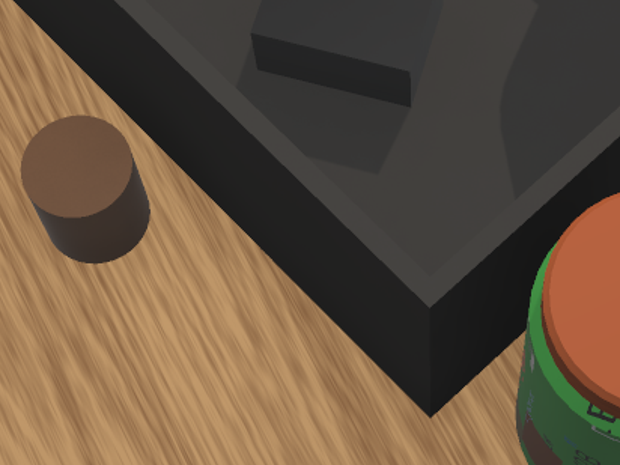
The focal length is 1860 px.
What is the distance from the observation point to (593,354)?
55.2 centimetres

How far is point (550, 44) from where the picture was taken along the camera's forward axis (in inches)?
28.95

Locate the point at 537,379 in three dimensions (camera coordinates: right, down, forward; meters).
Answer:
(0.072, 0.047, 0.585)

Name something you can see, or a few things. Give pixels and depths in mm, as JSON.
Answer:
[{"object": "cylinder", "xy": [86, 188], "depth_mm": 677}]

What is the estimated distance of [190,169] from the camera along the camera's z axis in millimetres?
714

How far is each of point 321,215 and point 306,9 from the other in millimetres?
138

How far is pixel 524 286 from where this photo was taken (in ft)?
2.109

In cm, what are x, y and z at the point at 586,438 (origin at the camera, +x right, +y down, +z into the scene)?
(8.7, 6.5, 58.0)

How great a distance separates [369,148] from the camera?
723 mm

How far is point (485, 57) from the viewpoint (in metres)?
0.735

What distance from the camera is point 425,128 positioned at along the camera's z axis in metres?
0.725

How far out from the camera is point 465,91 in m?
0.730
